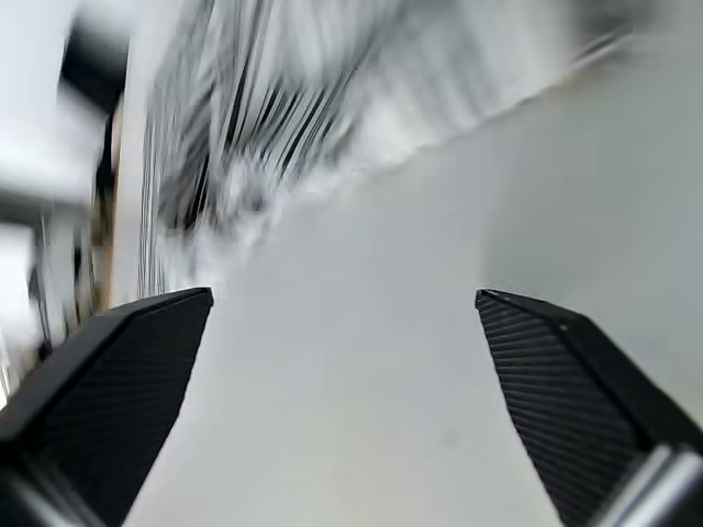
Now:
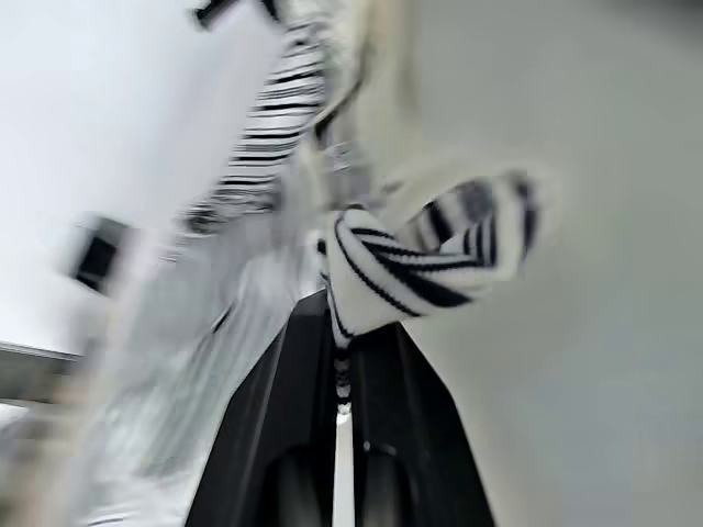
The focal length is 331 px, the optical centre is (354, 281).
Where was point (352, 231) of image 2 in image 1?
moved
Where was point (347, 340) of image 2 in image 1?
moved
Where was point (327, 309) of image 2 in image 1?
moved
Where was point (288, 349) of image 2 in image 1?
on the gripper
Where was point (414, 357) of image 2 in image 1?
on the gripper
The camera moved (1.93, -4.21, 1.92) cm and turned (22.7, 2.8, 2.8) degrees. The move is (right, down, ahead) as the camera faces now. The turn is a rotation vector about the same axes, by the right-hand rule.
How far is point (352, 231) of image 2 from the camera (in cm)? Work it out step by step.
Match in image 1: it moved, so can't triangulate
Estimated depth ≈ 7.0 cm
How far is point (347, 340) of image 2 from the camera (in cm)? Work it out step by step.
Match in image 1: it moved, so can't triangulate
Estimated depth ≈ 6.6 cm
